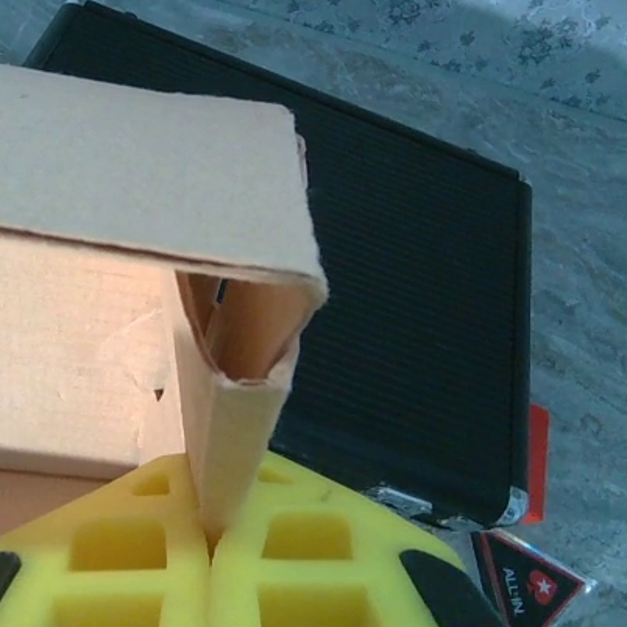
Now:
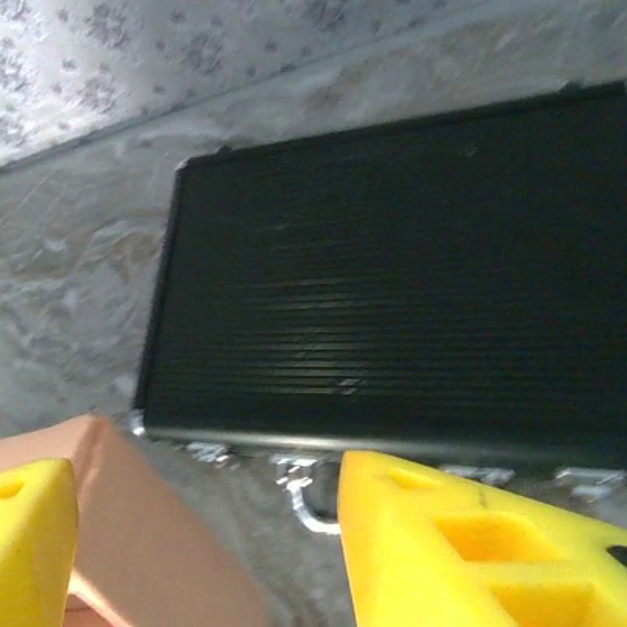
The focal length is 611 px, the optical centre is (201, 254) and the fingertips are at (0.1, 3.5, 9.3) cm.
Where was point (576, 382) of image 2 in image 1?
[429, 408]
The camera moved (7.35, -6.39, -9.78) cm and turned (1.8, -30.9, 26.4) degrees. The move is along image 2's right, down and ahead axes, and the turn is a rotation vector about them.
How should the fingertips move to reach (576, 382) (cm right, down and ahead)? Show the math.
Same point in image 1: (429, 408)
Lens distortion: small
Without the rotation = (429, 408) rotated by (-1.8, 30.9, -26.4) degrees = (1050, 230)
Shift in x = 1050 − 576 = 474 px
Pixels from centre = 1050 − 201 = 849 px
Depth = (focal length × move right − pixels from centre × move ahead) / shift = (611 × 7.35 − 849 × (-9.78)) / 474 = (4490.85 − (-8303.22)) / 474 = 12794.07 / 474 = 27.0 cm
Right of the camera = (x − centre x) × depth / focal length = (576 − 201) × 27.0 / 611 = 16.6 cm
Down from the camera = (y − centre y) × depth / focal length = (382 − 254) × 27.0 / 611 = 5.7 cm
Offset = (right, down, depth) − fingertips = (16.6, 5.7, 27.0) − (0.1, 3.5, 9.3) = (16.5, 2.2, 17.7) cm
Between the fingers? no
